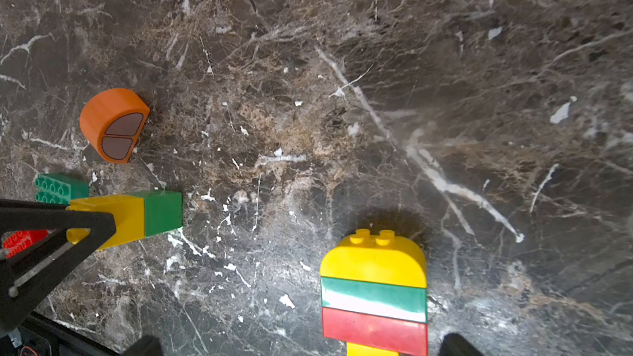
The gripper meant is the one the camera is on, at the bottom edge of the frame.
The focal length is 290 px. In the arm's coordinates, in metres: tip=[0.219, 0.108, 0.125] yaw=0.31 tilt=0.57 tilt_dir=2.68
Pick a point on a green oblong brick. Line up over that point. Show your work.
Green oblong brick: at (400, 302)
Going straight down, the gripper lands at: (362, 265)
Gap right in the picture ≈ 0.023 m
Gap up in the picture ≈ -0.018 m
Picture right, in the arm's axes = (cos(yaw), sin(yaw)) = (cos(0.31), sin(0.31)) = (0.952, 0.305)
Picture up, in the arm's axes = (-sin(yaw), cos(yaw)) = (-0.305, 0.952)
Move = gap right × picture right + gap up × picture up = 0.023 × (0.952, 0.305) + (-0.018) × (-0.305, 0.952) = (0.027, -0.010) m
New position = tip + move = (0.219, 0.108) + (0.027, -0.010) = (0.246, 0.098) m
Distance to move = √(0.027² + (-0.010)²) = 0.029 m
Lined up already (within 0.02 m)? 0.029 ≥ 0.02, so no
